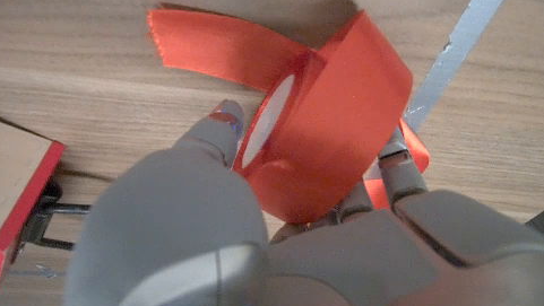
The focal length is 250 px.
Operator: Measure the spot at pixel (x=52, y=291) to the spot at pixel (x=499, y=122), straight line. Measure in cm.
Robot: 71.7 centimeters
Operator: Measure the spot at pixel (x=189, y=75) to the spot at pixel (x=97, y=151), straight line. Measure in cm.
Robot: 12.0 centimeters
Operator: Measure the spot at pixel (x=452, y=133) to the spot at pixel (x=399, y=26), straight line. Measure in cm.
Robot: 11.0 centimeters
